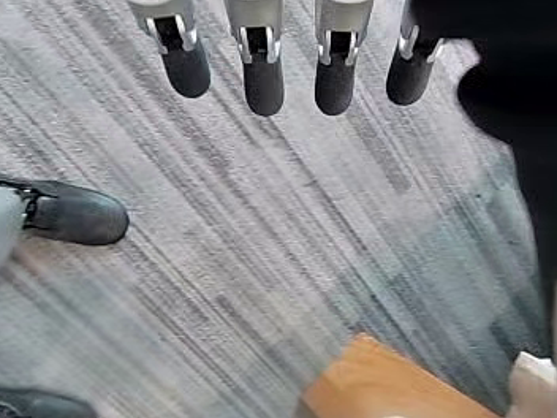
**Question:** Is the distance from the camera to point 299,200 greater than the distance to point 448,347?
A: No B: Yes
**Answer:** A: No

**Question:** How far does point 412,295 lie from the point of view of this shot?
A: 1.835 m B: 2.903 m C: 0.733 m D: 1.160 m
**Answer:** C: 0.733 m

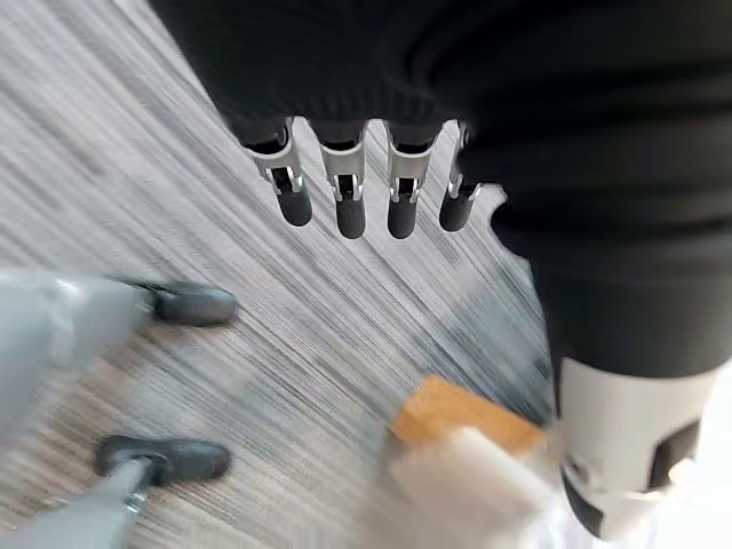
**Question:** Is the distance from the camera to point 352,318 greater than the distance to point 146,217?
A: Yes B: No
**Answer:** A: Yes

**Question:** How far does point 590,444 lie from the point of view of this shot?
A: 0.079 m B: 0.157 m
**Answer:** A: 0.079 m

